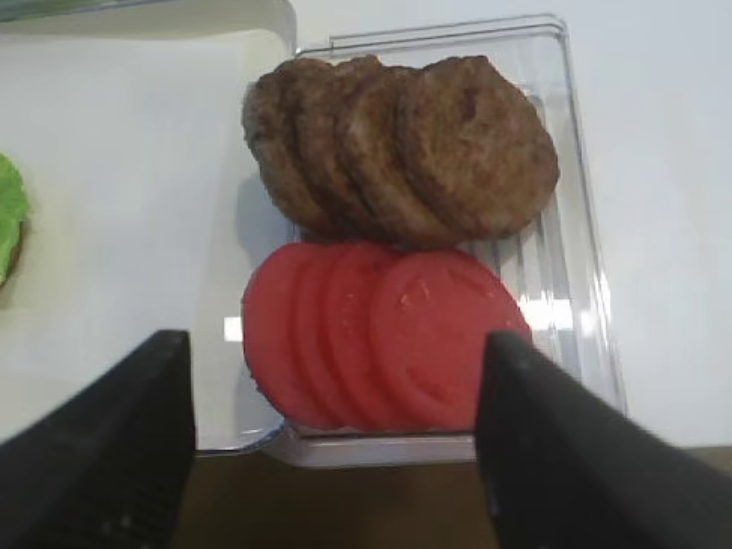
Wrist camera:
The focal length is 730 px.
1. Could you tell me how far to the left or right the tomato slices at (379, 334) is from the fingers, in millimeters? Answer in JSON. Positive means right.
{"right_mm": 19}
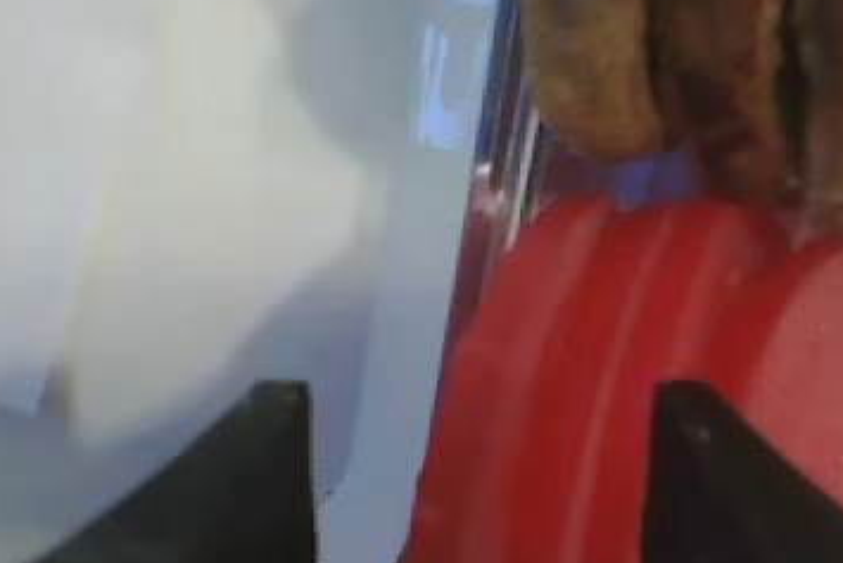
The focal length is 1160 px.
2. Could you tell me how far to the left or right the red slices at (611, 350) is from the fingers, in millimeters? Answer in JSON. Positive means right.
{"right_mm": 17}
